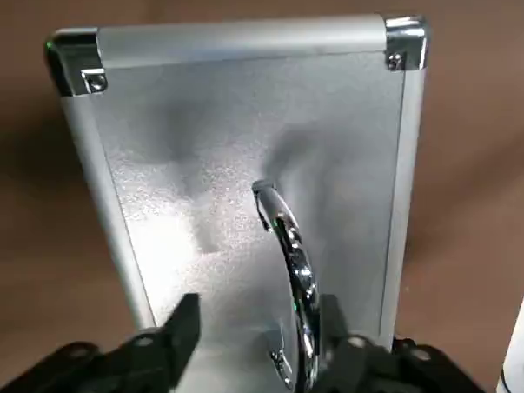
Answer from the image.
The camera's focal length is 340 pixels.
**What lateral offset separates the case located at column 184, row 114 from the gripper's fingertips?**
Left: 0.030 m.

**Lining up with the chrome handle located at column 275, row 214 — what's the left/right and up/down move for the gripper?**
Right: 0.007 m, up: 0.047 m.

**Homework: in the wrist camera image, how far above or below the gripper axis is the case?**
Up: 0.087 m.

